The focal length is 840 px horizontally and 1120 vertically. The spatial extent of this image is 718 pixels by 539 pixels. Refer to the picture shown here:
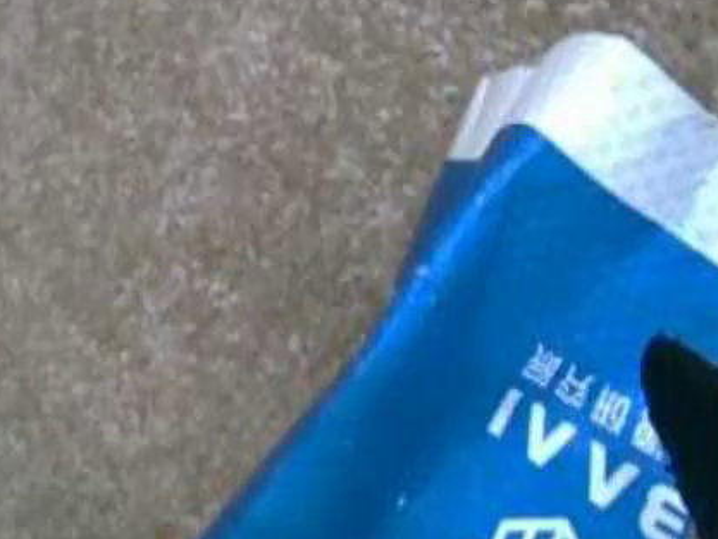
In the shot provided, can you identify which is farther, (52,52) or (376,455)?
(52,52)

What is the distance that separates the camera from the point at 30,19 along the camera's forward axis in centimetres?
27.9

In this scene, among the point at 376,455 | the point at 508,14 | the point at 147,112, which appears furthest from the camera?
the point at 147,112

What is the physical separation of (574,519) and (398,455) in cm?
3.1

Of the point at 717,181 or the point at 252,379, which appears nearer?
the point at 717,181

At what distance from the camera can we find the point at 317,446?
0.15 meters

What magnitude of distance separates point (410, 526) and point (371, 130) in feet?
0.27

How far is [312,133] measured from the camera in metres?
0.21

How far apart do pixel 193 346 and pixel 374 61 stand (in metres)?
0.07

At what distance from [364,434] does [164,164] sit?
11.2cm

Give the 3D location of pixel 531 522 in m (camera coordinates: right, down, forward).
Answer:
(0.030, 0.034, 0.151)

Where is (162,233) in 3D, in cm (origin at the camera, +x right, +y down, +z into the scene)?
(-5.6, -0.8, 23.3)

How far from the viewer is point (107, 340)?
236mm

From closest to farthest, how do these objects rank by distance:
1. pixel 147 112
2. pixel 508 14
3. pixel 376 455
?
1. pixel 376 455
2. pixel 508 14
3. pixel 147 112

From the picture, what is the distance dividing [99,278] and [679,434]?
0.566 feet

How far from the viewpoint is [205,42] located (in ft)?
0.78

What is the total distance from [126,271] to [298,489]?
0.354ft

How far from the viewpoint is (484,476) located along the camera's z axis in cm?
15.3

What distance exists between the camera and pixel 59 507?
23.3cm

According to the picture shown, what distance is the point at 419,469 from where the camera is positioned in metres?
0.15

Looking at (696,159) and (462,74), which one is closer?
(696,159)

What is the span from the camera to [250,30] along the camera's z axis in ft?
0.76

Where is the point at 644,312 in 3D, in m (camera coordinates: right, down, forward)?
(0.049, 0.006, 0.153)
